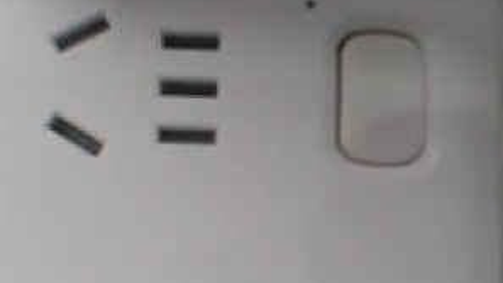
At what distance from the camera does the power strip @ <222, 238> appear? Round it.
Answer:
10 cm
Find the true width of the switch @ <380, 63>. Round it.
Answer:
1 cm
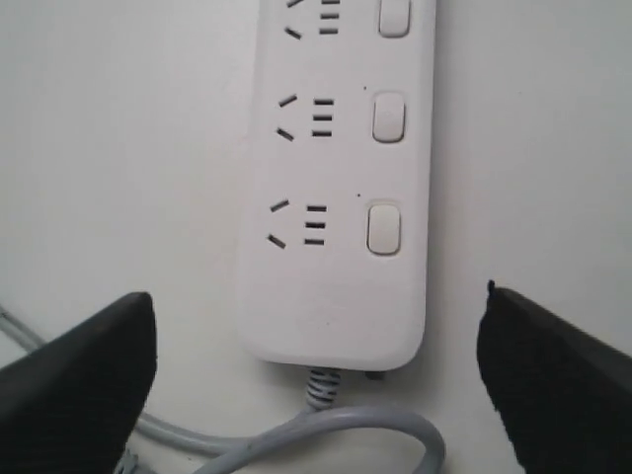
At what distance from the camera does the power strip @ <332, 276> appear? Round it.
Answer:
18 cm
